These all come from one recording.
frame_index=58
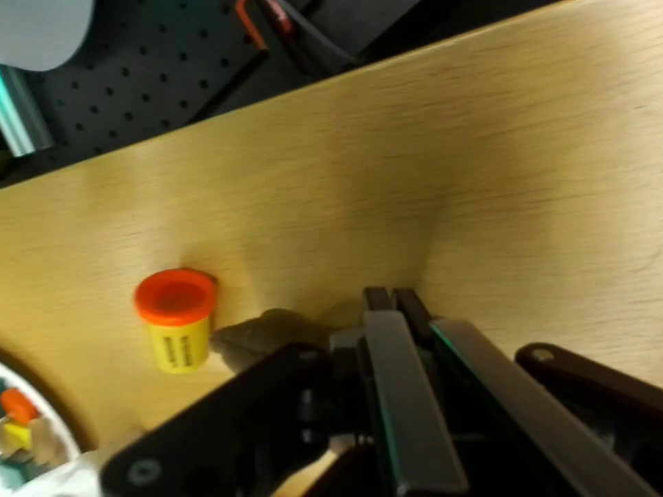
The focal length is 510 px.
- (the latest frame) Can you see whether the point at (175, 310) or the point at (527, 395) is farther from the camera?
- the point at (175, 310)
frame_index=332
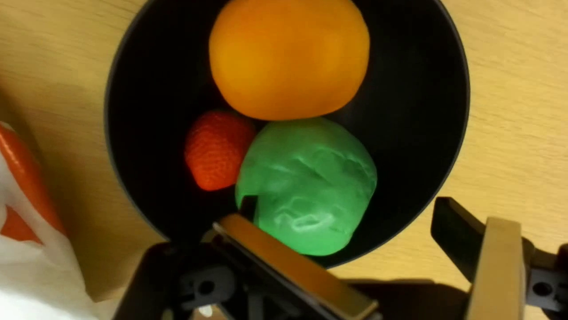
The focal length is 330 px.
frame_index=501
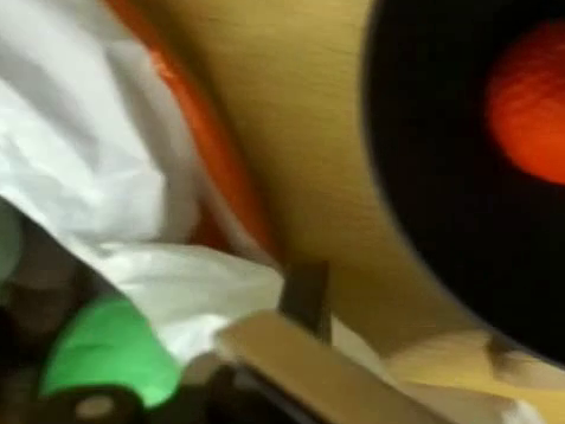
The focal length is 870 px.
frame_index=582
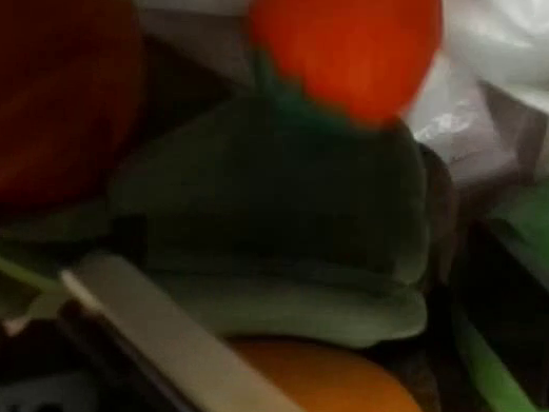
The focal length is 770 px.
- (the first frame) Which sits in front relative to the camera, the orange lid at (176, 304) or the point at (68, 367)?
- the orange lid at (176, 304)
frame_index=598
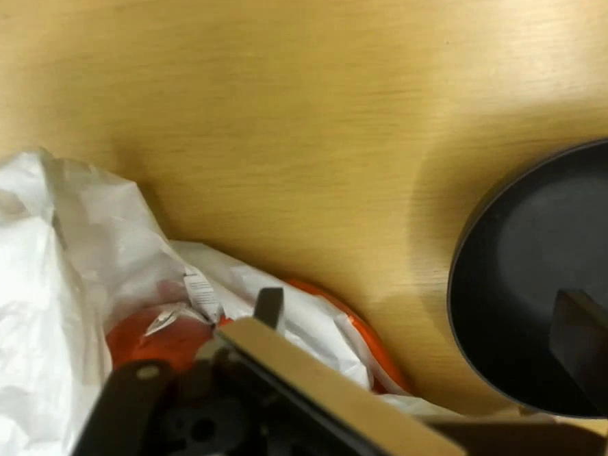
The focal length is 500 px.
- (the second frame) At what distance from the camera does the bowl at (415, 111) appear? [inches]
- 7.5 in
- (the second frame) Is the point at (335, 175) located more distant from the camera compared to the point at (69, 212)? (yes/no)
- no
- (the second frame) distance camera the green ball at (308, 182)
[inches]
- 6.0 in
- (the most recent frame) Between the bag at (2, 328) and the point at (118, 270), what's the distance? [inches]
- 3.5 in
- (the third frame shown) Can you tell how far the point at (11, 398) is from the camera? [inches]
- 11.9 in
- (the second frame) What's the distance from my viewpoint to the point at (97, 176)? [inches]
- 8.9 in
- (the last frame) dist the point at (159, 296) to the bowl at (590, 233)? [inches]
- 11.5 in
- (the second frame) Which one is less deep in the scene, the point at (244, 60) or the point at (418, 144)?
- the point at (244, 60)
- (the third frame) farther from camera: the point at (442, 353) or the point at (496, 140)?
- the point at (442, 353)
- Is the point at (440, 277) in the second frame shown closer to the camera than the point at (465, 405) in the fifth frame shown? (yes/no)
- yes
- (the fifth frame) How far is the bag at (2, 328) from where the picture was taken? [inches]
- 10.6 in
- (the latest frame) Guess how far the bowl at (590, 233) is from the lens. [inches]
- 12.2 in
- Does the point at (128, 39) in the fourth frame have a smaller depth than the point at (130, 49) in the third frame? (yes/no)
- yes
